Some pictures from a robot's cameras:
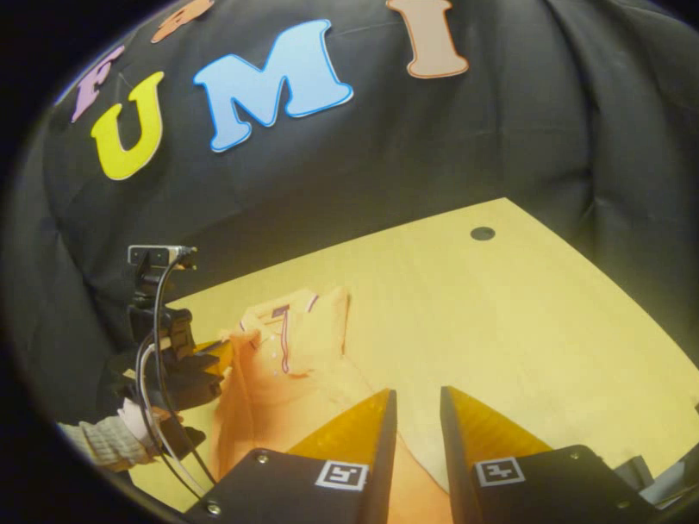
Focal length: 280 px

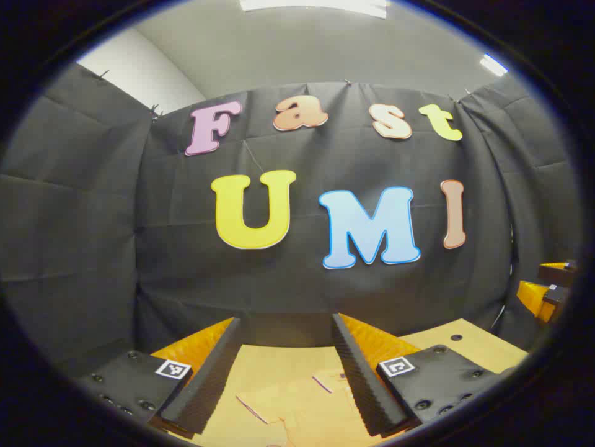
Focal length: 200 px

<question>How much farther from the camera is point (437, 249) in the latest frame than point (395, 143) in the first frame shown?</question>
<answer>12.6 centimetres.</answer>
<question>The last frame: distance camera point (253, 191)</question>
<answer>~84.9 centimetres.</answer>
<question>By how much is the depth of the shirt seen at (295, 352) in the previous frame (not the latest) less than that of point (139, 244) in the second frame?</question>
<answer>40.7 centimetres.</answer>
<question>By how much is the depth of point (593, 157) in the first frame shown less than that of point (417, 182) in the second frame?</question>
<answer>32.8 centimetres.</answer>
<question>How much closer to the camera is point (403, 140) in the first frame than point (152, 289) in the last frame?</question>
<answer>16.5 centimetres.</answer>
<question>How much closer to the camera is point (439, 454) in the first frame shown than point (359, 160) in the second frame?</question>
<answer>59.5 centimetres.</answer>
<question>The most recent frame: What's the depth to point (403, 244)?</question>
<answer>~74.3 centimetres.</answer>
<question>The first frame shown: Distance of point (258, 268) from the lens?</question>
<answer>~77.7 centimetres.</answer>
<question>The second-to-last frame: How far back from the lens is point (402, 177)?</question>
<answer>~64.9 centimetres.</answer>
